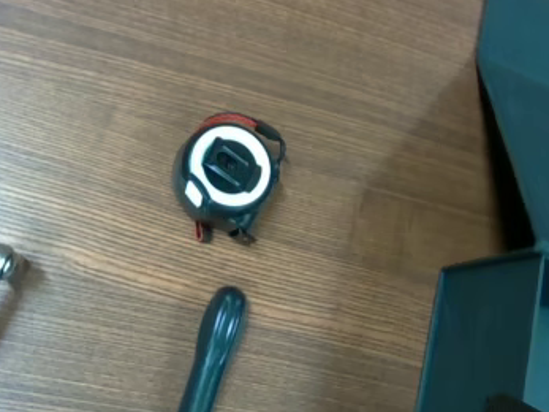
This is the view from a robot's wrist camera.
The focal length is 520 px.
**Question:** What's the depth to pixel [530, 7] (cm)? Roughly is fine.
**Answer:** About 42 centimetres.

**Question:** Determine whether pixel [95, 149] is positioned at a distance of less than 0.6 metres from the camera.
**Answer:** Yes.

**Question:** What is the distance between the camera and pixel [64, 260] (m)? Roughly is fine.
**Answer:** About 0.27 metres.

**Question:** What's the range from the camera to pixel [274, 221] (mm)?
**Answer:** About 316 millimetres.

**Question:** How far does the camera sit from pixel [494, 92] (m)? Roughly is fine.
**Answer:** About 0.36 metres.

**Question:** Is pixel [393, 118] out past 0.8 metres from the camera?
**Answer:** No.

